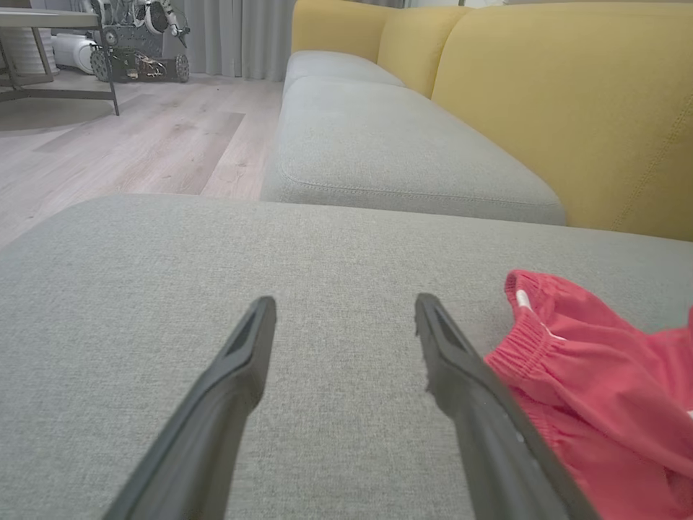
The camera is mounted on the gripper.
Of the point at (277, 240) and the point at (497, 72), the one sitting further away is the point at (497, 72).
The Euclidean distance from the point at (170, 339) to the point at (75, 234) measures 0.189m.
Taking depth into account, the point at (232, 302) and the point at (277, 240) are 0.096m apart.
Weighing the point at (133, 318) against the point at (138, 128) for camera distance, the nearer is the point at (133, 318).
